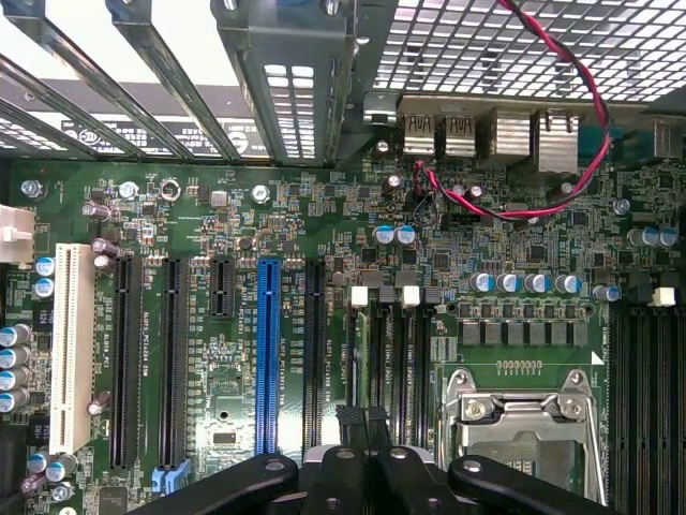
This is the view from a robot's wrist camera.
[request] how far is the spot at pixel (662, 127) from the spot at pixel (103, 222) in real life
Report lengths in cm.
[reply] About 25.0 centimetres
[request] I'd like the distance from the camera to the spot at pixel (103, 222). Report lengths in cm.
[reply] About 18.9 centimetres
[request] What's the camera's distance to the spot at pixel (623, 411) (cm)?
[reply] About 20.0 centimetres
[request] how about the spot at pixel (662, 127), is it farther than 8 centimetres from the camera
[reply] Yes
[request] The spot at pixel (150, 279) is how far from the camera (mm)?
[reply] About 189 millimetres
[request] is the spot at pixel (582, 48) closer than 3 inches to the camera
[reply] No
